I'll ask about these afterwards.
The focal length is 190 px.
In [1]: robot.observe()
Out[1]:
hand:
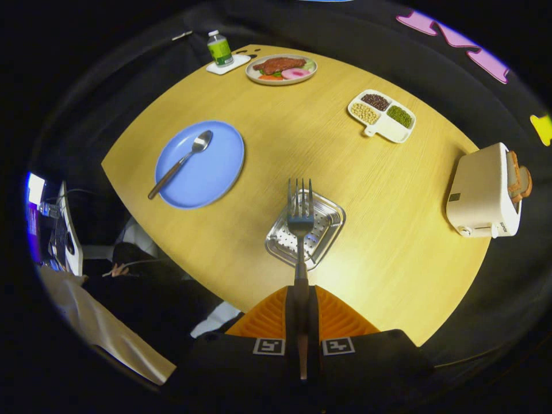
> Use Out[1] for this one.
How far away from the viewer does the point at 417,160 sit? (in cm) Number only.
31
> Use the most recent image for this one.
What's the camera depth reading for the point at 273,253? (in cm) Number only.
29
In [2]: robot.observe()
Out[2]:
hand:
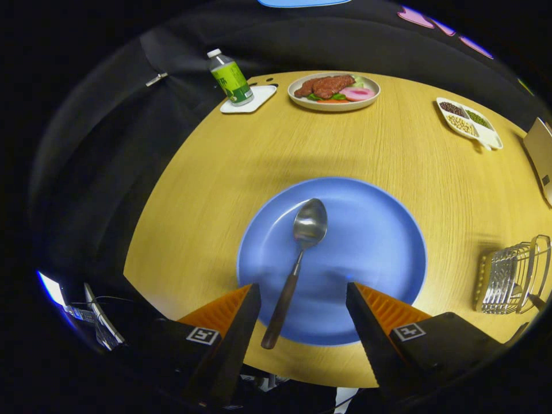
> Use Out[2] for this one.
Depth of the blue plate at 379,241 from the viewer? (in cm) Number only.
18
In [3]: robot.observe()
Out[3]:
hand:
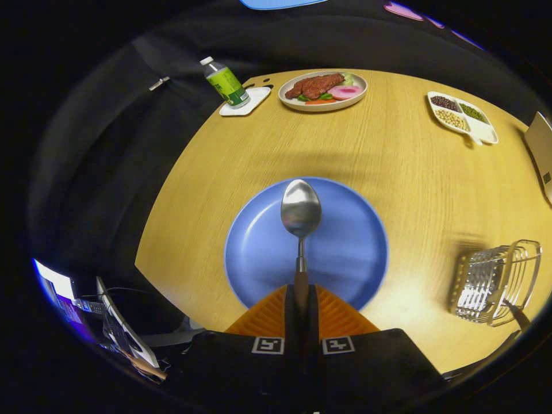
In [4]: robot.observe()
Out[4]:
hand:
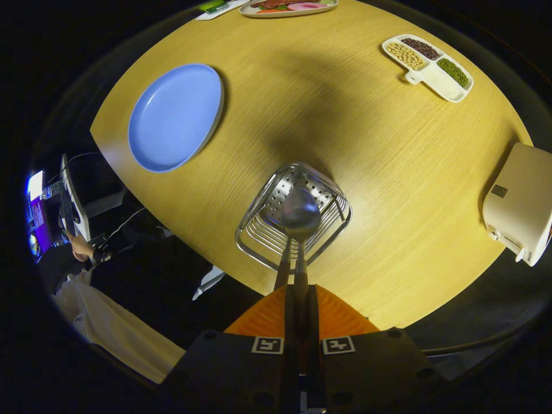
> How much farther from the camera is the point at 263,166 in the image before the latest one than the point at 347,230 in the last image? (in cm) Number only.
7
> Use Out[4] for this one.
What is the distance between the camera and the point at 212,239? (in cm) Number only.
29
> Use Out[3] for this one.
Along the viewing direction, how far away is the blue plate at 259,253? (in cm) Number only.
24
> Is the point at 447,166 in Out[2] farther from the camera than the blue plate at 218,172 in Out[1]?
no
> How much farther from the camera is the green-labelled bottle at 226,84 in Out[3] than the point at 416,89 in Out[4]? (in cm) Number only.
19
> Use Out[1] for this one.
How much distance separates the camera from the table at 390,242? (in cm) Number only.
28
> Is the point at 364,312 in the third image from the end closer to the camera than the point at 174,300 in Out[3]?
yes
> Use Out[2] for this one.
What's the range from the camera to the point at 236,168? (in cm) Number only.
31
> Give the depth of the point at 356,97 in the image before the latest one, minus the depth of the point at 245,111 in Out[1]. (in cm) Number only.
-11
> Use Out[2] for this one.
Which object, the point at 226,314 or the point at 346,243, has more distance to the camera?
point at 346,243
